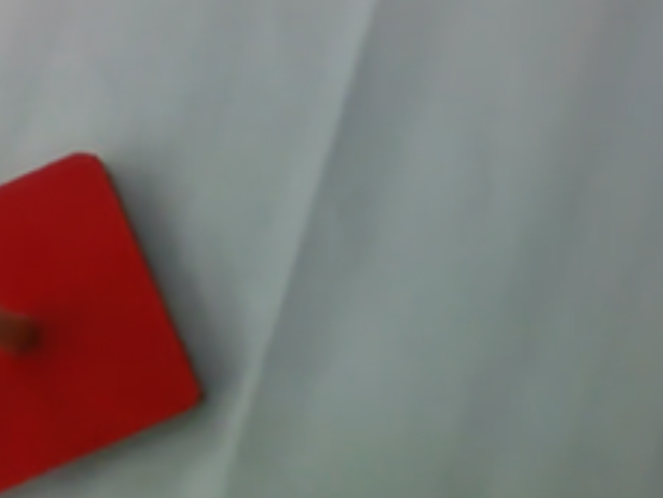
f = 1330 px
<question>What's the distance between the surface at 257,72 and the surface at 499,490?</question>
<answer>0.103 m.</answer>
<question>Camera distance of the surface at 534,222?</question>
<answer>0.286 m.</answer>
<question>What distance is the surface at 431,39 from the camera at?</question>
<answer>0.288 m.</answer>
